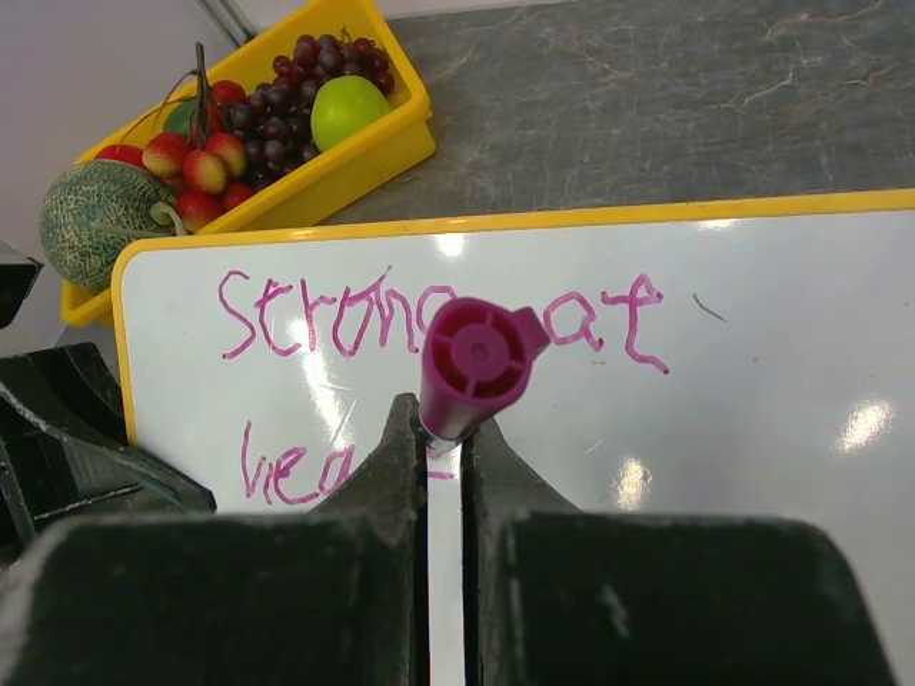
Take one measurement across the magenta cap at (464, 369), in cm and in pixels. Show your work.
Actual size ≈ 1.3 cm
Endpoints: (421, 362), (528, 381)
Apparent size = √((528 − 421)² + (381 − 362)²) = 109 px
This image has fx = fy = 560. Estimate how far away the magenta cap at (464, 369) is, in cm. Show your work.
Distance = focal length × actual size ÷ apparent size = 560 × 1.3 ÷ 109 = 6.7 cm
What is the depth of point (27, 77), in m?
0.578
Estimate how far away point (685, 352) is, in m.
0.180
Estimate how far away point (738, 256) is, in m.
0.171
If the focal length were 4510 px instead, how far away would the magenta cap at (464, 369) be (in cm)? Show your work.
Distance = focal length × actual size ÷ apparent size = 4510 × 1.3 ÷ 109 = 53.8 cm
